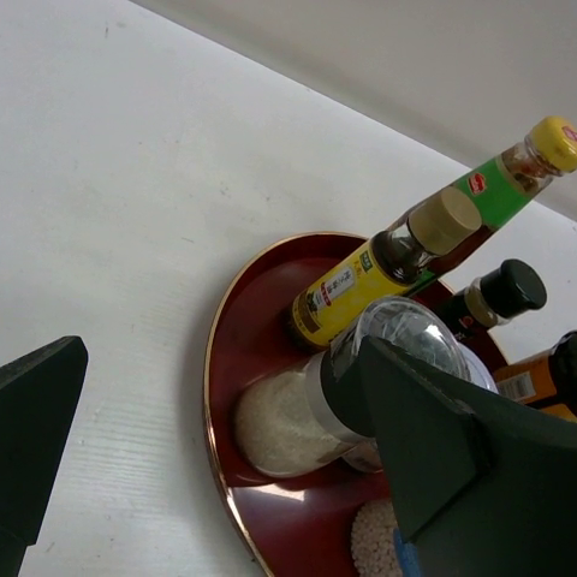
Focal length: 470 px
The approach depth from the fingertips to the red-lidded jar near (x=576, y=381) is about 6.1 cm.
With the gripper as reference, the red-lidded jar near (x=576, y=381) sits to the right.
